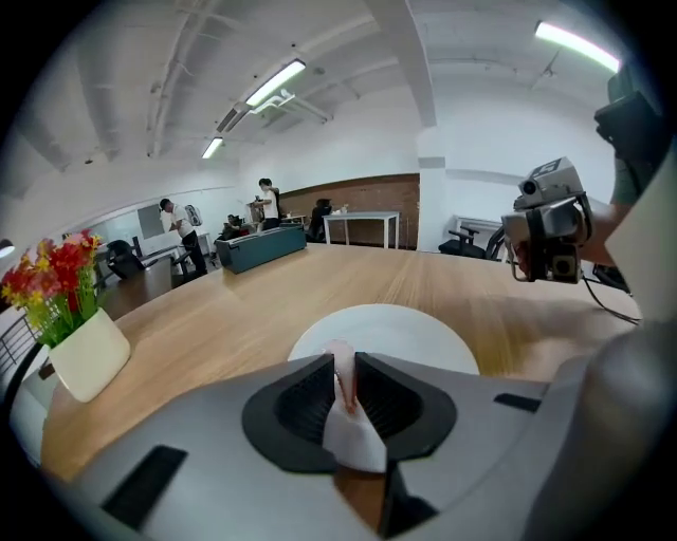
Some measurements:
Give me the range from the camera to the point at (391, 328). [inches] Approx. 6.2 in.
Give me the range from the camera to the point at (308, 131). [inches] Approx. 112.0 in.
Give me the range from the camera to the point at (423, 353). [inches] Approx. 4.9 in.
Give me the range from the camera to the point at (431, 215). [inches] Approx. 92.0 in.
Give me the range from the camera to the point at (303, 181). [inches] Approx. 138.2 in.
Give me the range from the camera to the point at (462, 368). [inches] Approx. 4.0 in.
